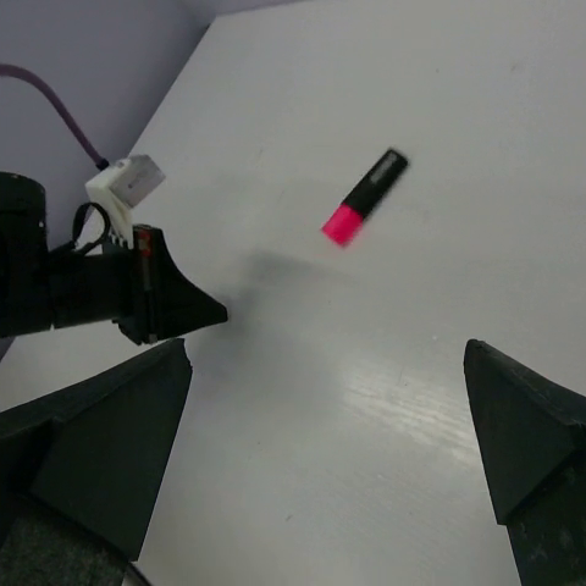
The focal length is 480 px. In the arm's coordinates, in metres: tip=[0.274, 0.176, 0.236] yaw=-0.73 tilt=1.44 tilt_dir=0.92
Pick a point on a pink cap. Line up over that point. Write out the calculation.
Pink cap: at (346, 222)
Spot straight below the gripper: (497, 470)
Error right in the image: about -0.102 m
Error up in the image: about 0.228 m
Image right, in the arm's axes = (cos(yaw), sin(yaw)) = (cos(-0.73), sin(-0.73)) = (0.745, -0.667)
Image up, in the arm's axes = (-sin(yaw), cos(yaw)) = (0.667, 0.745)
Move = error right * image right + error up * image up = -0.102 * (0.745, -0.667) + 0.228 * (0.667, 0.745) = (0.076, 0.238) m
New position = tip + move = (0.274, 0.176) + (0.076, 0.238) = (0.350, 0.414) m
Length of the move = sqrt(0.076^2 + 0.238^2) = 0.250 m
Lined up to begin with (within 0.02 m)? 0.250 >= 0.02, so no
